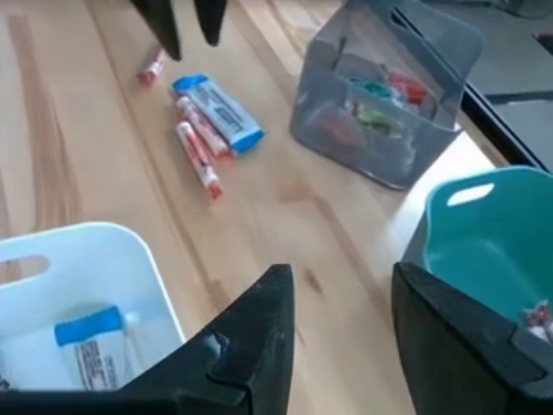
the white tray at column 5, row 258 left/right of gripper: left
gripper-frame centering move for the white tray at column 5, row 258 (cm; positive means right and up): (-14.4, -4.3)
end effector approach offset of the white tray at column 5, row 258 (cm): 9.7
